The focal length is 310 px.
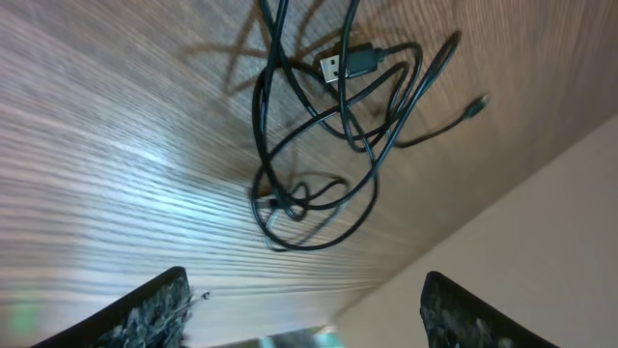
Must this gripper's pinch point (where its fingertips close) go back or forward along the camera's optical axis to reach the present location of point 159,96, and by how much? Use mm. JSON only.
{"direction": "forward", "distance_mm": 46}

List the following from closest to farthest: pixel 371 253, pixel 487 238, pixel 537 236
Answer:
pixel 371 253 → pixel 537 236 → pixel 487 238

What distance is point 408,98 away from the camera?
22.2 centimetres

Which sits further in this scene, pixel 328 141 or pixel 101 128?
pixel 328 141

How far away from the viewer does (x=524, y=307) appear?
1.570ft

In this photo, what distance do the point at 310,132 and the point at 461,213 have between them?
401mm

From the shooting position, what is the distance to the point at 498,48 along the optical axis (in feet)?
0.76

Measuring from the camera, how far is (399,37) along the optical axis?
7.09 inches

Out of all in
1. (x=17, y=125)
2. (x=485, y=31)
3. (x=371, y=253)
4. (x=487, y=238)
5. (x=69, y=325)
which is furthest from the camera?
(x=487, y=238)

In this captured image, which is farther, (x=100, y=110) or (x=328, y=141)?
(x=328, y=141)

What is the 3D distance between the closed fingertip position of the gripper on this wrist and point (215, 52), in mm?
106

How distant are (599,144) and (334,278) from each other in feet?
1.52

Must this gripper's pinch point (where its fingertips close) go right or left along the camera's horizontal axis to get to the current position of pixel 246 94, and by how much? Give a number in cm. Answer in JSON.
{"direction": "left", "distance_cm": 3.1}

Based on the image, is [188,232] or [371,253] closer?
[188,232]

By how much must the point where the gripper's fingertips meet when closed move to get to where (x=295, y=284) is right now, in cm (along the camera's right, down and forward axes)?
(-1.7, 10.8, 30.8)

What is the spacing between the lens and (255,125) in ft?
0.58

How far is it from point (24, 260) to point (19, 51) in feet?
0.41

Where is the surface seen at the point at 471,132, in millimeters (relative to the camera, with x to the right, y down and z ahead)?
(164, -42, 315)

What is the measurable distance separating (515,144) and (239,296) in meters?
0.38

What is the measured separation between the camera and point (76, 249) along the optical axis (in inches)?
7.28

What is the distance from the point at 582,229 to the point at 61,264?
24.69 inches

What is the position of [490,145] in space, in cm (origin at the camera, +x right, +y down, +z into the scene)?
(20.9, -3.4, 36.0)

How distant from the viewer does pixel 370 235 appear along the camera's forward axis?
0.39m

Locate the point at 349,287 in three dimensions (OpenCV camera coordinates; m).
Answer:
(0.067, 0.191, 0.530)

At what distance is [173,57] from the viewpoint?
0.431ft

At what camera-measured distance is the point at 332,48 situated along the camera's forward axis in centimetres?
16.5

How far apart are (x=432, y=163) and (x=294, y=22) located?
232mm
